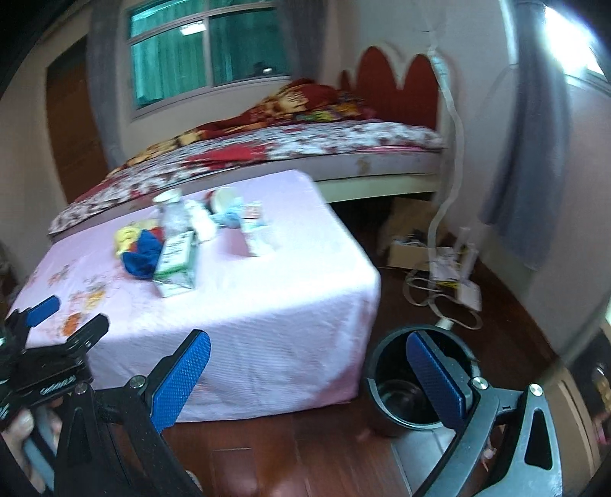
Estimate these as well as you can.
> Say the depth of the cardboard box at pixel (412, 245). (Unit: mm)
901 millimetres
> Between the cardboard box at pixel (412, 245) and the point at (282, 184), how far is it in mm?
595 millimetres
> Say the depth of the point at (282, 184). (Unit: mm)
619 millimetres
> Measure the straight-line distance from the point at (369, 372) to the point at (383, 361). (Unit: mm)
119 millimetres
> Estimate the distance that separates the point at (403, 224) and the point at (435, 139). (Unit: mm)
452 millimetres
